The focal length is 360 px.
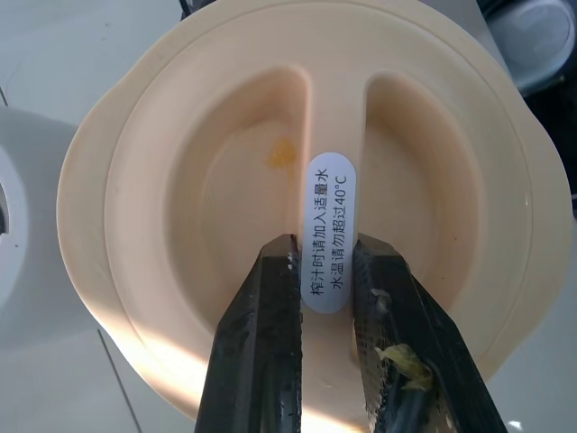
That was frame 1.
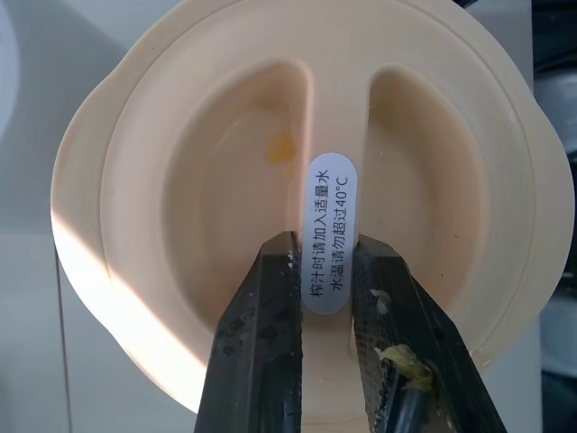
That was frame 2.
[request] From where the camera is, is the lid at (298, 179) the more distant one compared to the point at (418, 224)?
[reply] no
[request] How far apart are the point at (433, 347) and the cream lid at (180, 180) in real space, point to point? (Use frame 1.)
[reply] around 7.8 centimeters
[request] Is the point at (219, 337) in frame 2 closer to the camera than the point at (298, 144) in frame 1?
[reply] yes
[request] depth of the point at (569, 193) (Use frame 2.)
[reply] around 10.1 centimeters
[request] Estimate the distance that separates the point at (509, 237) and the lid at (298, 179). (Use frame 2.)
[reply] around 6.5 centimeters
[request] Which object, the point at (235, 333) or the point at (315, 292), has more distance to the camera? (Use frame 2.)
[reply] the point at (315, 292)
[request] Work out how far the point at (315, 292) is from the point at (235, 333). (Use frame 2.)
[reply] around 3.0 centimeters
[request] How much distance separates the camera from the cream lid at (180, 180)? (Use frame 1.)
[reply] around 10.4 centimeters
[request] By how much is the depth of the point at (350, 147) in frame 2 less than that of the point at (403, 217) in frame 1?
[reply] 2.7 centimeters
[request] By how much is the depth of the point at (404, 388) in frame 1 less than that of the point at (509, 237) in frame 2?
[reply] 4.3 centimeters
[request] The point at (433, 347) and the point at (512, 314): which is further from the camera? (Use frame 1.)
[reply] the point at (512, 314)
